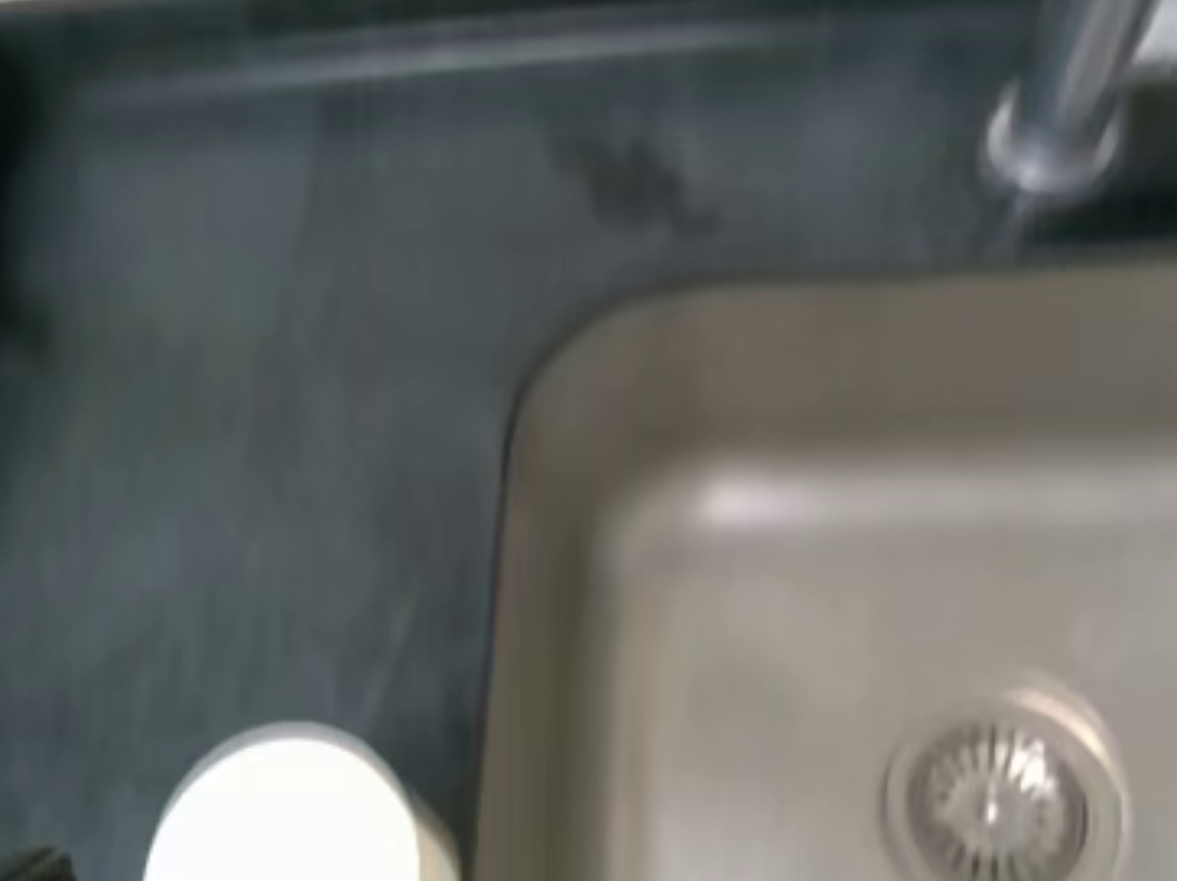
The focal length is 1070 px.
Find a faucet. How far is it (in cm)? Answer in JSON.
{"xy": [1142, 24], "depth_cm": 36.1}
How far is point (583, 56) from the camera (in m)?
0.48
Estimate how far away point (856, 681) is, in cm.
54.2
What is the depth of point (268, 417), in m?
0.44
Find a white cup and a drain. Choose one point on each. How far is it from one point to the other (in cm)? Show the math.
White cup: pixel (307, 869), depth ~ 28.4 cm
Drain: pixel (1006, 804), depth ~ 51.4 cm
Gap across the image ~ 27.9 cm
Depth gap = 51.4 - 28.4 = 23.0 cm
Total distance = sqrt(gap across the image**2 + depth gap**2) = sqrt(27.9**2 + 23.0**2) = 36.2 cm
